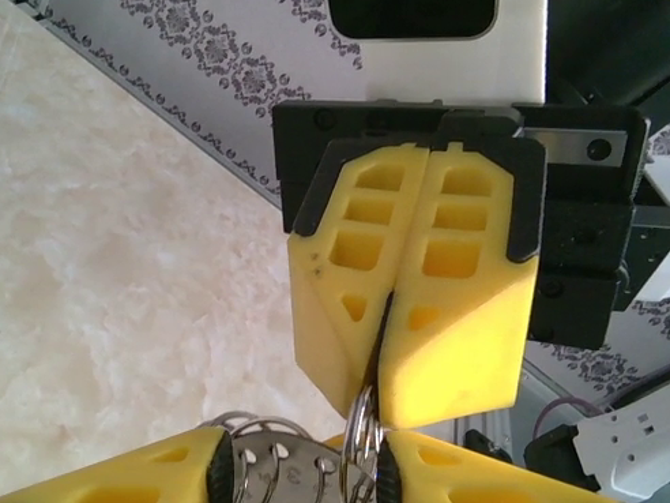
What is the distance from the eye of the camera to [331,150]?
0.136 m

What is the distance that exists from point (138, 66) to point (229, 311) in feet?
1.284

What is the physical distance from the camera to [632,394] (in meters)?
0.840

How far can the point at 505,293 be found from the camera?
0.098 metres

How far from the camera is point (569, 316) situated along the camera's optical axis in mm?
158

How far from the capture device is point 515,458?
671mm

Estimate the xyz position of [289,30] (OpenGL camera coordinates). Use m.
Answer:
(-0.055, 0.264, -0.641)

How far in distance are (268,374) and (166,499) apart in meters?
0.442

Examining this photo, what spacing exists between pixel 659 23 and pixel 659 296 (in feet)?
0.446

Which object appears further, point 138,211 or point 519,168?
point 138,211

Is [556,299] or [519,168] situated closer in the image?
[519,168]

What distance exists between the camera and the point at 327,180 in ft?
0.417

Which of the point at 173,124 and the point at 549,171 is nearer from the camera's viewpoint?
the point at 549,171

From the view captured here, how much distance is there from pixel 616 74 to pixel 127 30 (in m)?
0.643

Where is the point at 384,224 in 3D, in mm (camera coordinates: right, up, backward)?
(11, 6, -120)

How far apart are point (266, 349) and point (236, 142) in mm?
336

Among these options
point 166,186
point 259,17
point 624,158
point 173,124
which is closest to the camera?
point 624,158

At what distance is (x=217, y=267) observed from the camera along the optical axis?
1.771 ft

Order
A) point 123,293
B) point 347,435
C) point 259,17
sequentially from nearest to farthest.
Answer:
point 347,435
point 123,293
point 259,17

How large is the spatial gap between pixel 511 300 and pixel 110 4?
72.0cm

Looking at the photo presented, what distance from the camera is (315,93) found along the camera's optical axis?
677mm

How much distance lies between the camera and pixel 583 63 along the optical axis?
19.9 centimetres

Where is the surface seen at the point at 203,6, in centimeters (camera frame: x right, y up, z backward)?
(-16.0, 29.7, -64.3)
